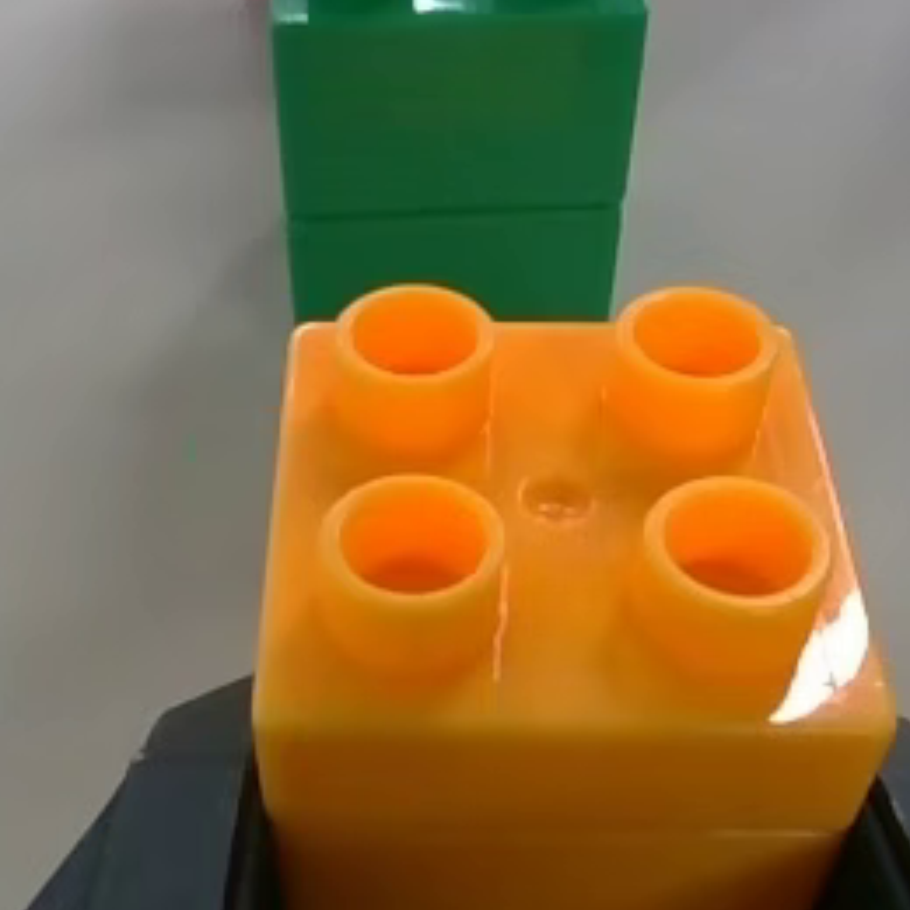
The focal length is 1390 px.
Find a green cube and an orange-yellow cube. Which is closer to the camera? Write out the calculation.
Green cube: pixel (456, 89), depth: about 11.3 cm
Orange-yellow cube: pixel (558, 666), depth: about 7.1 cm
Comparison: 7.1 < 11.3
Closer to the camera: orange-yellow cube
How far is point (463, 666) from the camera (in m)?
0.07
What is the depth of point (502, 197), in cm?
12.0
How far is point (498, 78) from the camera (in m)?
0.11
